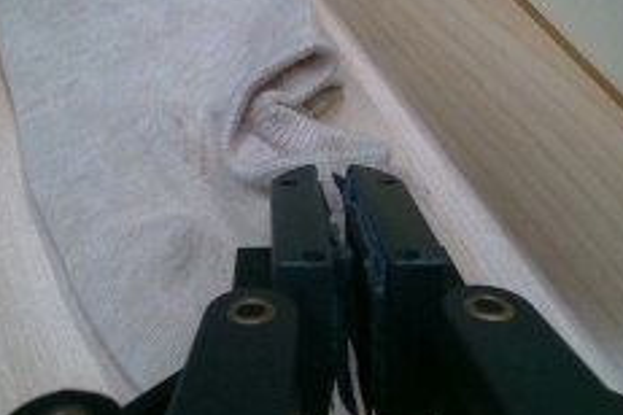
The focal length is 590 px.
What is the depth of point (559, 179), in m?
0.139
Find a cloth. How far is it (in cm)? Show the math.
Location: (171, 60)
Endpoints: (27, 172), (315, 17)
Size in pixels = sqrt((315 - 27)**2 + (172 - 17)**2) = 327 px
Physical size ~ 8.5 cm
Distance from the camera = focal length * physical size / size in pixels = 590 * 8.5 / 327 = 15.3 cm
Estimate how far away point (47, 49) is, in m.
0.165
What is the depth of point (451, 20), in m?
0.162
